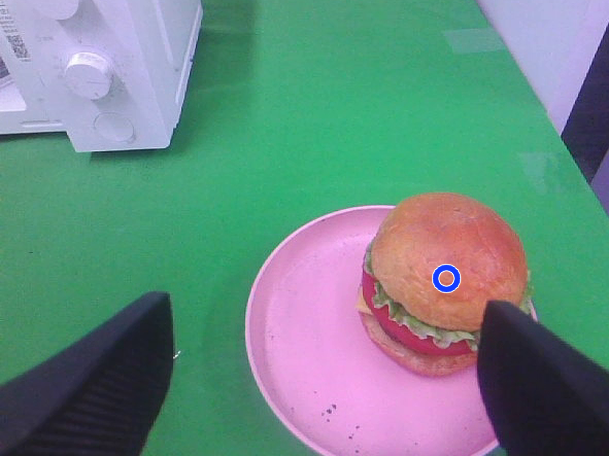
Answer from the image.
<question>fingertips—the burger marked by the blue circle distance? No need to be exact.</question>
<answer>Approximately 17 cm.</answer>
